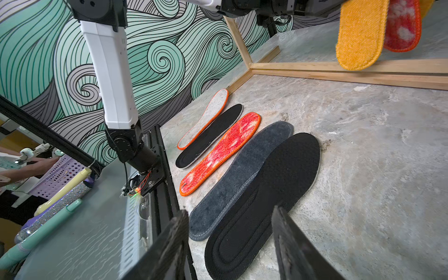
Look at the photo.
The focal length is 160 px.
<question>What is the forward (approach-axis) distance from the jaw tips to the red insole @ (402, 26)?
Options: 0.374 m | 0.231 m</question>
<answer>0.231 m</answer>
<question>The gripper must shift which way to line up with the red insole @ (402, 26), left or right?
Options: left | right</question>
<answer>right</answer>
